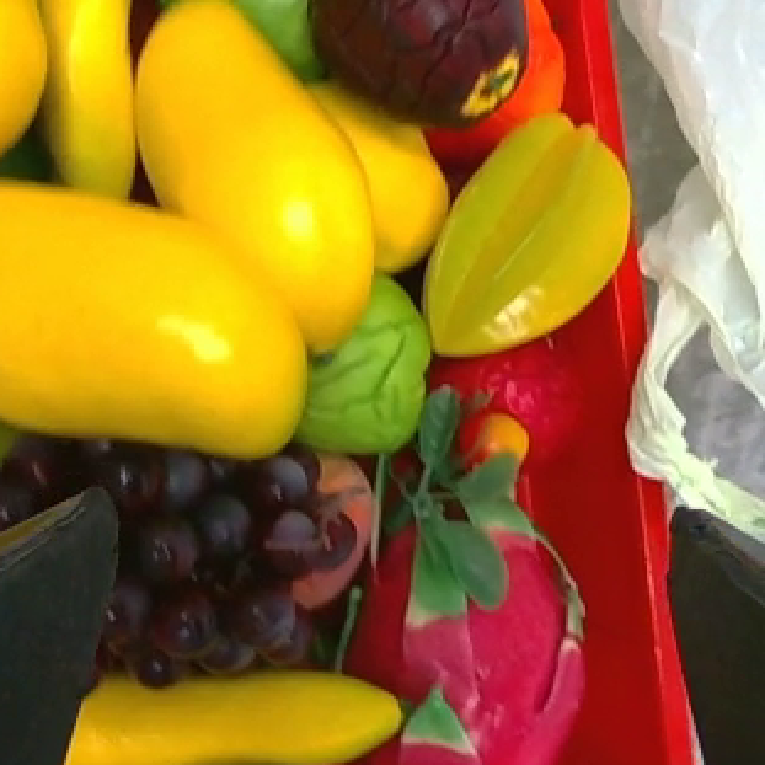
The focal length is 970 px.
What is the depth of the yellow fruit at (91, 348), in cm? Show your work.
Real span ≈ 6.2 cm
Endpoints: (77, 436), (116, 203)
Span in pixels = sqrt((116 - 77)^2 + (436 - 203)^2) = 236 px
Depth = focal length * real span / span in pixels = 970 * 6.2 / 236 = 25.5 cm
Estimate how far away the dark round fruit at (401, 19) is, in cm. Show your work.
Real span ≈ 6.5 cm
Endpoints: (313, 19), (525, 19)
Span in pixels = 525 - 313 = 212 px
Depth = focal length * real span / span in pixels = 970 * 6.5 / 212 = 29.7 cm
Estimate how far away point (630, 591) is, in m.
0.386
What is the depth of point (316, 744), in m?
0.308
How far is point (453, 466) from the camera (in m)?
0.348
